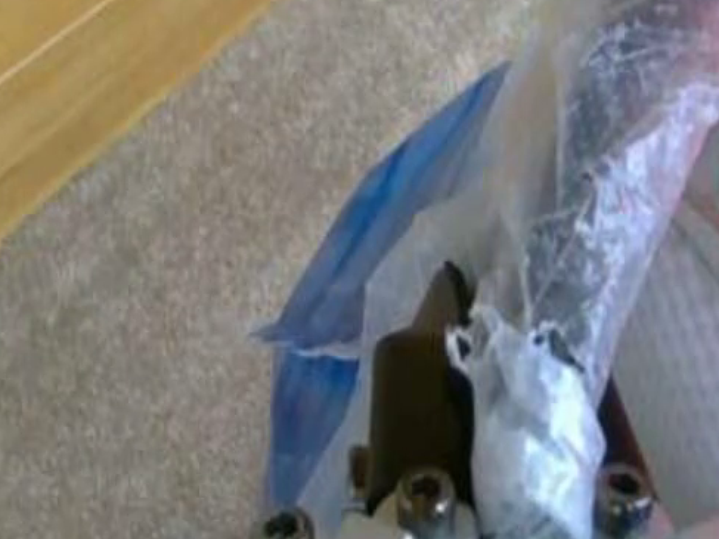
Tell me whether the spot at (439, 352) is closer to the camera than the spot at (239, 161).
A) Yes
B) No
A
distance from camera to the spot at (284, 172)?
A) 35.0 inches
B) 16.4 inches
B
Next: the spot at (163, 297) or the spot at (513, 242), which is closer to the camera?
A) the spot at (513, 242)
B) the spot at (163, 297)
A
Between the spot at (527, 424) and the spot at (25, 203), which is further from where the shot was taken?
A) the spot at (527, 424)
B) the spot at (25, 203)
B
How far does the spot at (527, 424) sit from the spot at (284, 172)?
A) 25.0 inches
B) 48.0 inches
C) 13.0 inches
C
